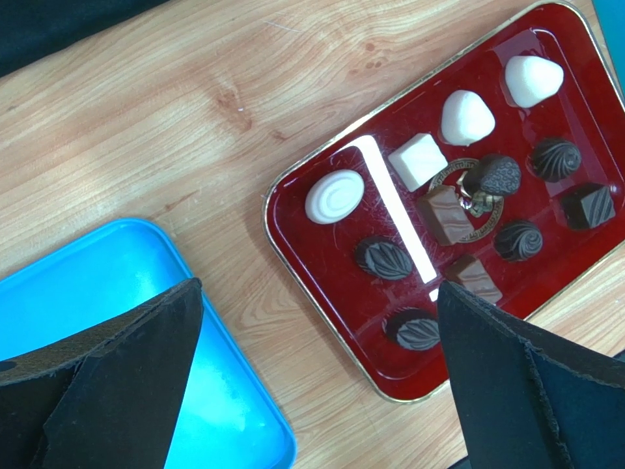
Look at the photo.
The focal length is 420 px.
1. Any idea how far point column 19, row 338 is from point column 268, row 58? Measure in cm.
21.2cm.
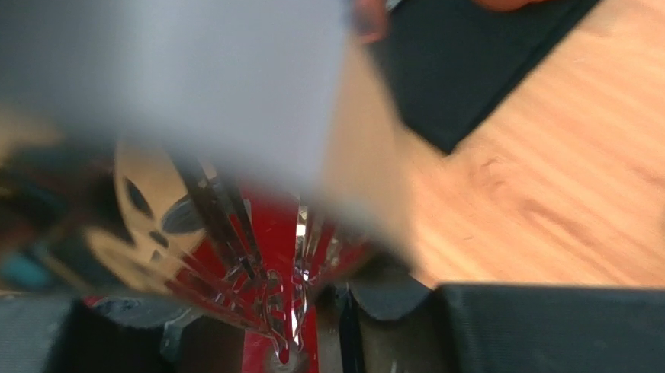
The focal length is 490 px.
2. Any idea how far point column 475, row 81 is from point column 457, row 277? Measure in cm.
15.9cm.
